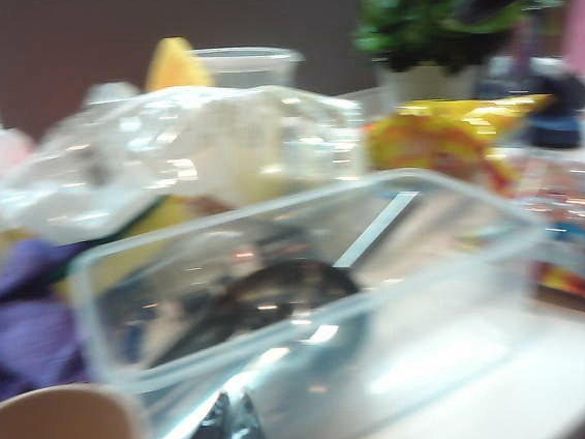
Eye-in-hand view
**sideways offset the tan paper cup seen at [64, 429] vs gripper**
left by 0.084 meters

